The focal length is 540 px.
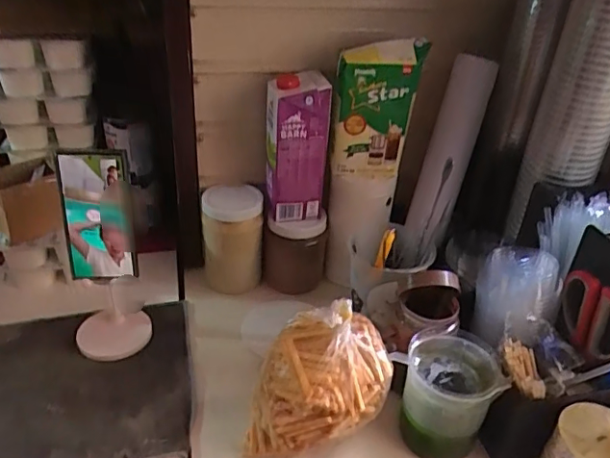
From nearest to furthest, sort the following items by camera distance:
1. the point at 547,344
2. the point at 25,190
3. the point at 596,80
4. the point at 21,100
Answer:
the point at 547,344, the point at 596,80, the point at 25,190, the point at 21,100

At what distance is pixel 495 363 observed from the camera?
57.9 cm

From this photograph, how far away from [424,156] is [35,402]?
0.61 meters

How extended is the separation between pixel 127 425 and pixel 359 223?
0.43 meters

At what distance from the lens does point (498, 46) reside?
0.79 meters

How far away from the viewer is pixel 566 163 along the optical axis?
2.228ft

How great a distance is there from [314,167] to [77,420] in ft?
1.43

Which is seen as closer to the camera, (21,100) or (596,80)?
(596,80)

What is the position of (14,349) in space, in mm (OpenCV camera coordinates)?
(-376, 156, 695)

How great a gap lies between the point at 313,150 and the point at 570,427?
1.459 feet

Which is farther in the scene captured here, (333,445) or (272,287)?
(272,287)

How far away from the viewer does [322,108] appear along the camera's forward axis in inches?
26.88

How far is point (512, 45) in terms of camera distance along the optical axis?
2.559 feet

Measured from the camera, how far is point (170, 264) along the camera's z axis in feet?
2.92

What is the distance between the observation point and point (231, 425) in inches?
24.21

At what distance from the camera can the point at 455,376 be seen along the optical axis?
590 millimetres

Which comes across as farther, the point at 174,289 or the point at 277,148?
the point at 174,289

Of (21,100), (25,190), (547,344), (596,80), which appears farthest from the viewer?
(21,100)

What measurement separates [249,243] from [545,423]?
0.44 metres

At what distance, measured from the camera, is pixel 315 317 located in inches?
22.48

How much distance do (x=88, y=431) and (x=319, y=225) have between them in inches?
15.30

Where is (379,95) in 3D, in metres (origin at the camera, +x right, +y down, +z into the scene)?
(0.097, -0.174, 0.701)

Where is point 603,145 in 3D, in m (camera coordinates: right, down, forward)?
(0.369, -0.103, 0.662)
